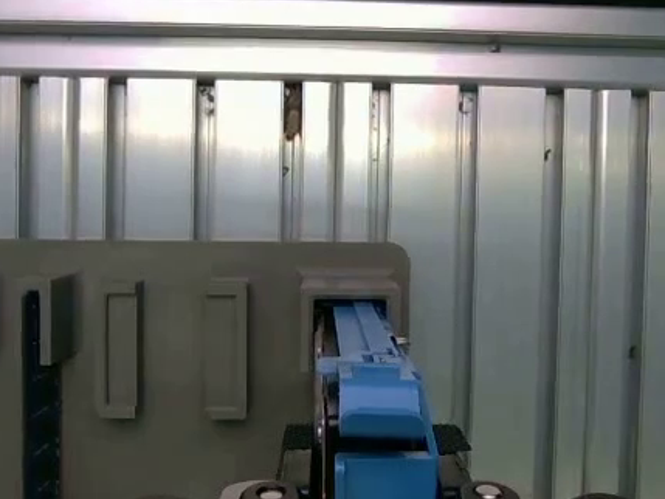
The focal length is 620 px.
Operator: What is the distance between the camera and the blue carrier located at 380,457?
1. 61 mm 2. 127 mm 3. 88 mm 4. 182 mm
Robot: 2
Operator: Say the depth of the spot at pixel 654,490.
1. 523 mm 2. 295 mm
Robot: 2
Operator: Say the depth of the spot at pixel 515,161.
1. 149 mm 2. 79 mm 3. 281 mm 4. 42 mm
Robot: 3
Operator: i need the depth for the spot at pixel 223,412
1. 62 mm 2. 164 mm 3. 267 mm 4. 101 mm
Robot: 3
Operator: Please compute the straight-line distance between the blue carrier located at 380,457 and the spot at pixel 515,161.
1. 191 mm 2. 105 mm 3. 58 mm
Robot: 1
